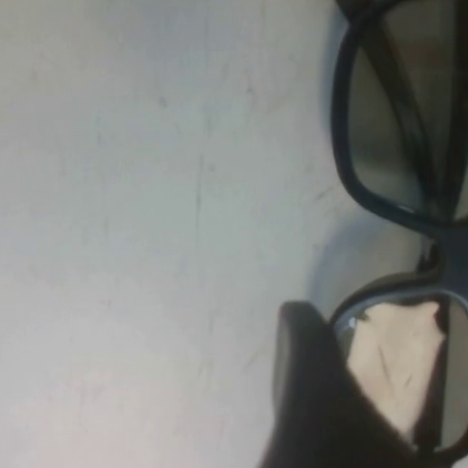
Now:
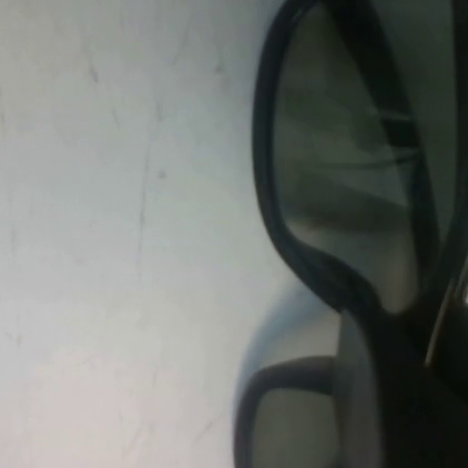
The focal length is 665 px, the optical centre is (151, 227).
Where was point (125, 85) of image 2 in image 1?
[185, 107]
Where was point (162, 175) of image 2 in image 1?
[213, 169]
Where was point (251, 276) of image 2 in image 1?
[279, 238]
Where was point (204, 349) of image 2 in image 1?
[248, 297]
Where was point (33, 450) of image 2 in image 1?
[124, 389]
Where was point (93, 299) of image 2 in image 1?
[166, 266]
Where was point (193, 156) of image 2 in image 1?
[234, 154]
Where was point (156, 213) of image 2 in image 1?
[210, 197]
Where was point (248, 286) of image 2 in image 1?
[277, 246]
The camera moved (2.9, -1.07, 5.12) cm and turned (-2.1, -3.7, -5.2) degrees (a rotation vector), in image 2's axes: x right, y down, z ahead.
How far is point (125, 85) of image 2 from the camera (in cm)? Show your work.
Same point in image 1: (185, 107)
Lens distortion: small
Corrected for the turn = (185, 107) rotated by (2.1, 3.7, 5.2) degrees = (241, 86)
Parallax in x = 241 − 125 = 116 px
Pixels from centre = 241 − 151 = 90 px
Depth = (focal length × move right − pixels from centre × move ahead) ÷ parallax = (665 × 2.9 − 90 × 5.12) ÷ 116 = (1928.5 − 460.8) ÷ 116 = 1467.7 ÷ 116 = 12.7 cm
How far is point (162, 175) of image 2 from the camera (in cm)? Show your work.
Same point in image 1: (213, 169)
Lens distortion: small
Corrected for the turn = (213, 169) rotated by (2.1, 3.7, 5.2) degrees = (263, 152)
Parallax in x = 263 − 162 = 101 px
Pixels from centre = 263 − 151 = 112 px
Depth = (focal length × move right − pixels from centre × move ahead) ÷ parallax = (665 × 2.9 − 112 × 5.12) ÷ 101 = (1928.5 − 573.44) ÷ 101 = 1355.06 ÷ 101 = 13.4 cm
